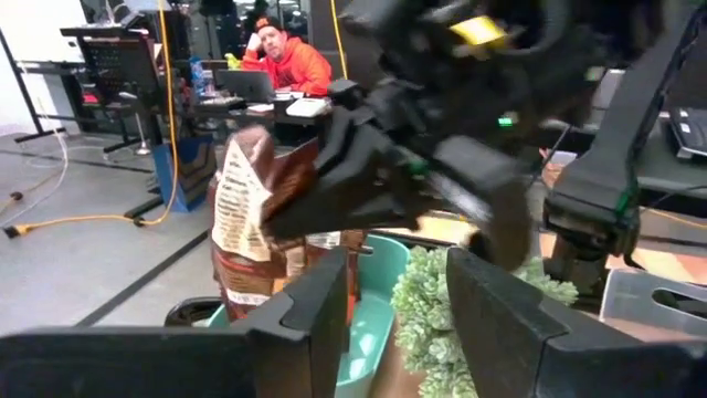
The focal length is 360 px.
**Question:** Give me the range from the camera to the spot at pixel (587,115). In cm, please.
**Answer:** 22.8 cm.

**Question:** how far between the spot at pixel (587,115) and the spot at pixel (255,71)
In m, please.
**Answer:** 2.130 m.

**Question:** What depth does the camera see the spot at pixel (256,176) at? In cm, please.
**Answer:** 17.6 cm.

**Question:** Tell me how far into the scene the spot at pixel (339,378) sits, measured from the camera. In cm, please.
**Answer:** 33.5 cm.

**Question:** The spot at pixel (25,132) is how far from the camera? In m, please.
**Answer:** 4.039 m.

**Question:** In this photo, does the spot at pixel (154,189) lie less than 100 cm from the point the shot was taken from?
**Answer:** No.

